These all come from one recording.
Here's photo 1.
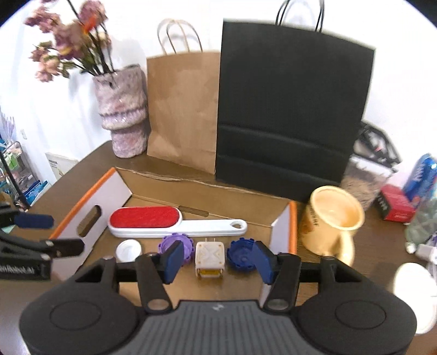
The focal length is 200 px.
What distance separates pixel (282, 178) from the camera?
15.1 in
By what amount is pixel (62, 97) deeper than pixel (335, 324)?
21.6 in
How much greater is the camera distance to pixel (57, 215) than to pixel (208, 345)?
12.4 in
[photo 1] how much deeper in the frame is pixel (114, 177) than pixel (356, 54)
6.3 in
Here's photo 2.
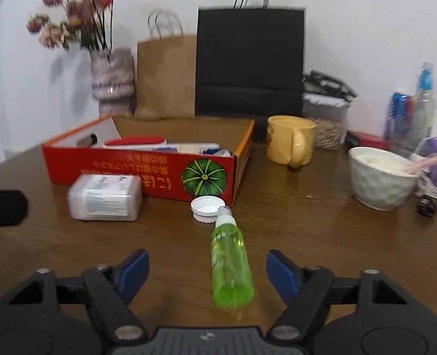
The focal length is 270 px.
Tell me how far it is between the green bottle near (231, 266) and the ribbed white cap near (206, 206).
4.8 in
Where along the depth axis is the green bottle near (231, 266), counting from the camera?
8.2 in
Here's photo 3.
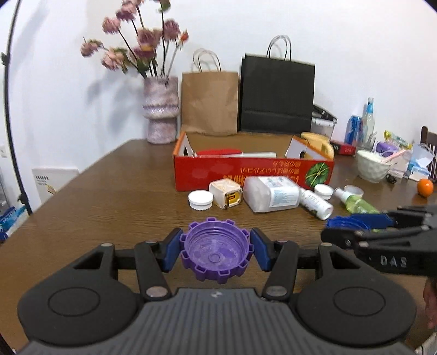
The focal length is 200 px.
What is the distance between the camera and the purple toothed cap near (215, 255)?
5.4 in
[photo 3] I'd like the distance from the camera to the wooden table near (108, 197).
13.8 in
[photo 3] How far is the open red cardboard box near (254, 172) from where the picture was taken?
14.8 in
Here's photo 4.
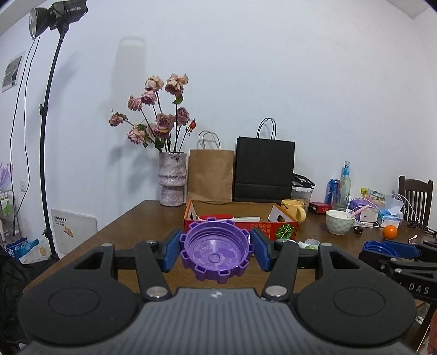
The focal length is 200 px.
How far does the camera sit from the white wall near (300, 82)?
35.1 in
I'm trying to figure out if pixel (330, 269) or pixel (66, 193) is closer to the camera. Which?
pixel (330, 269)
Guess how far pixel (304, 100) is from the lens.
35.6 in
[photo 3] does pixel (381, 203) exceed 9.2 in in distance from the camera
yes
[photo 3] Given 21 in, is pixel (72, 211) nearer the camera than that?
yes
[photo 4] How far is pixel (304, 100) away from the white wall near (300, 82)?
4.0 in
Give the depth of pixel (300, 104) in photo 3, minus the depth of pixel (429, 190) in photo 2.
9.7 in
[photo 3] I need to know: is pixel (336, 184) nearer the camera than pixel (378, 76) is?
yes
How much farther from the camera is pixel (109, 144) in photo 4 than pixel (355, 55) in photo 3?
14.9 in
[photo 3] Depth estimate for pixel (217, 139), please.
22.6 in
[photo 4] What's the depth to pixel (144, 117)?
37.1 in
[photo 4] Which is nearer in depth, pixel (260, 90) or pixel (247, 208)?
pixel (247, 208)
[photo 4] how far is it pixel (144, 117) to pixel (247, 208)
26.1 in
